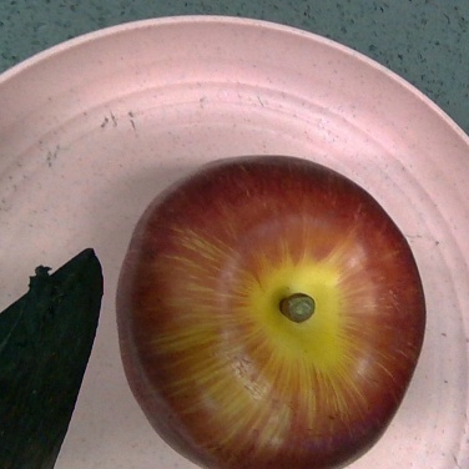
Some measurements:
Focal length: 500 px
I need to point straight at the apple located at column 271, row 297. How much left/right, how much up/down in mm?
left 7 mm, then down 6 mm
